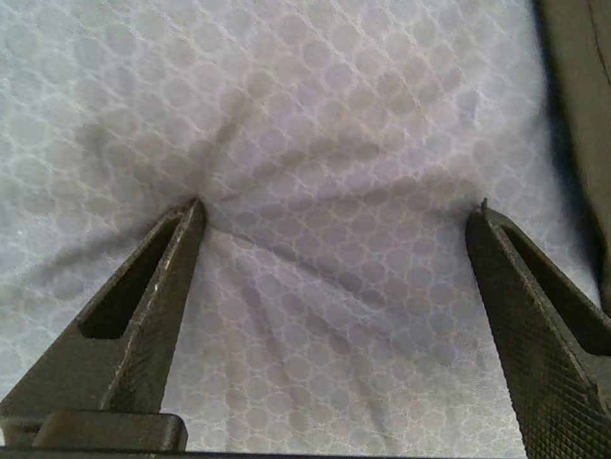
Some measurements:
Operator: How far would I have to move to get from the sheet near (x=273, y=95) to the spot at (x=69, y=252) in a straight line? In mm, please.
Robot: 77 mm
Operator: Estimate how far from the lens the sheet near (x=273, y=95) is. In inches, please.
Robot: 4.8 in
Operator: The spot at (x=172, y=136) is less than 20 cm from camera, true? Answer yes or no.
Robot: Yes
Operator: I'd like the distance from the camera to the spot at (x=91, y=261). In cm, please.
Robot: 12.5 cm
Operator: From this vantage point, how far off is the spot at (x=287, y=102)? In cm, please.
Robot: 12.3 cm
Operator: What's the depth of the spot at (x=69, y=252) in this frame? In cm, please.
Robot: 12.2 cm
